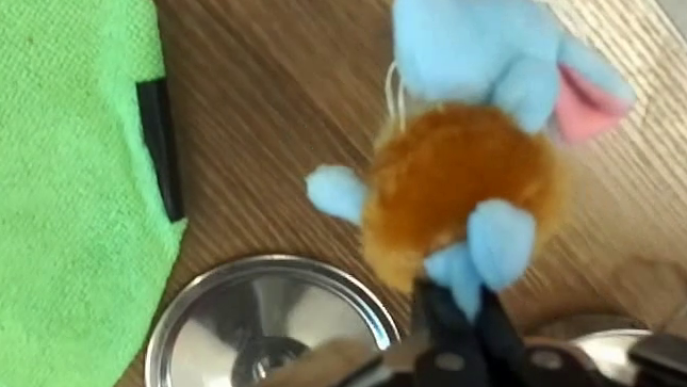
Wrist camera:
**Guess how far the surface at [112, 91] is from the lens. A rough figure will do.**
26 centimeters

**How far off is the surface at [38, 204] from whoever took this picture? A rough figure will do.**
27 centimeters

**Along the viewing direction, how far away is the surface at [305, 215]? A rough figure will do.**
28 centimeters

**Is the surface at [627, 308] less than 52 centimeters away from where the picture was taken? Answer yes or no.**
yes

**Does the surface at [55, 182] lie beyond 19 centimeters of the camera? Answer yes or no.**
yes

